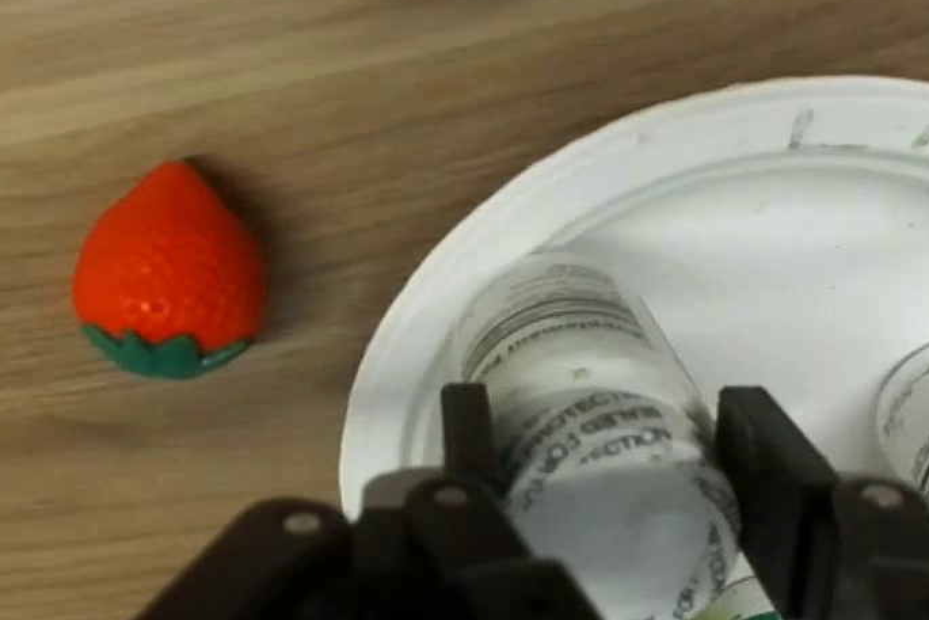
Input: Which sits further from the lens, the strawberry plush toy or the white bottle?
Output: The strawberry plush toy.
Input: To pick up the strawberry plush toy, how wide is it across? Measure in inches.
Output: 1.7 inches.
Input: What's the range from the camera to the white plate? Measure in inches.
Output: 8.1 inches.
